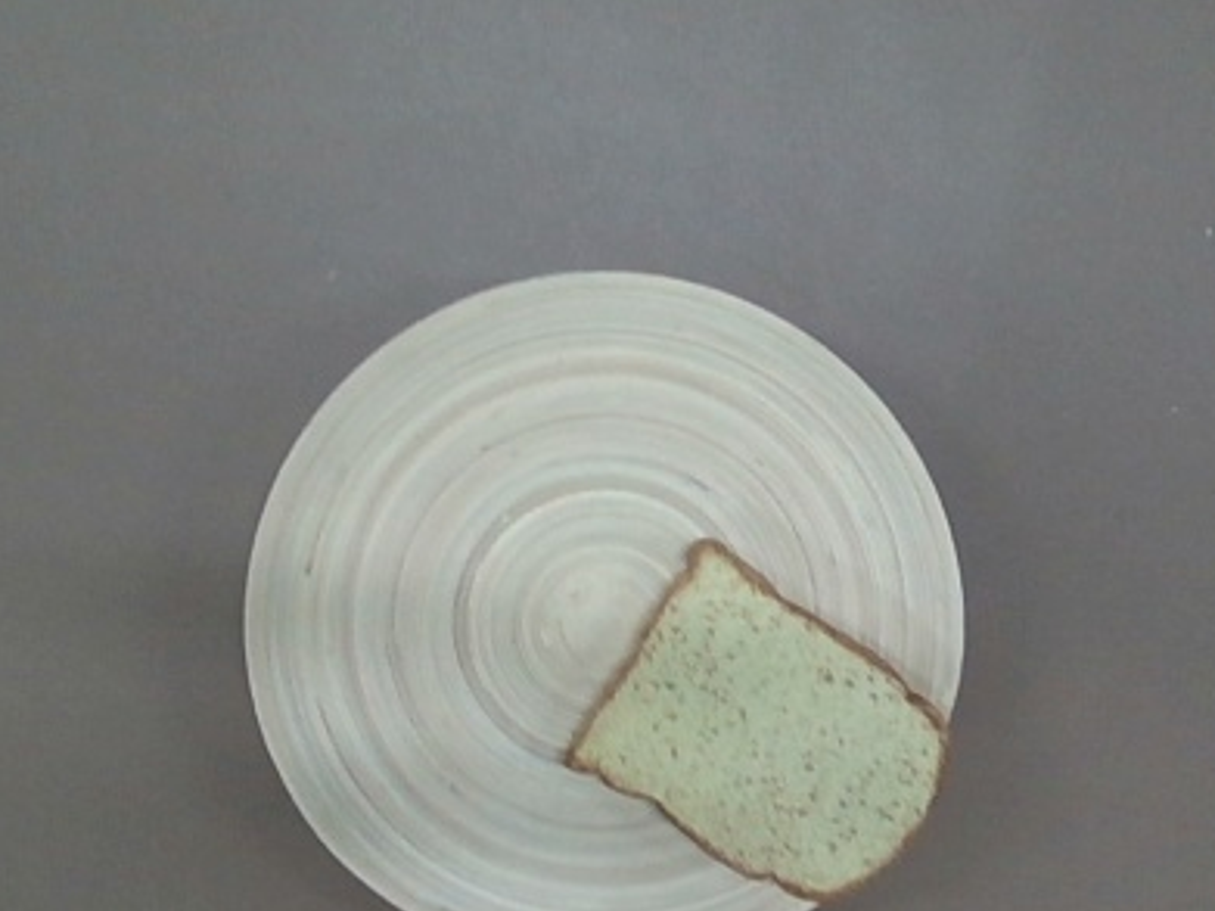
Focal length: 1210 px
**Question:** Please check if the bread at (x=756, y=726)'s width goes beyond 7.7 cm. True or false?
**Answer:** true

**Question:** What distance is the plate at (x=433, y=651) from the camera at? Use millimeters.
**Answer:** About 528 mm from the camera.

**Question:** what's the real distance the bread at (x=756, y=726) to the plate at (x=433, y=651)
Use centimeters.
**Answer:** Close to 14.4 cm.

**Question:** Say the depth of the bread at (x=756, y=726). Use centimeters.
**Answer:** The depth is 51.0 cm.

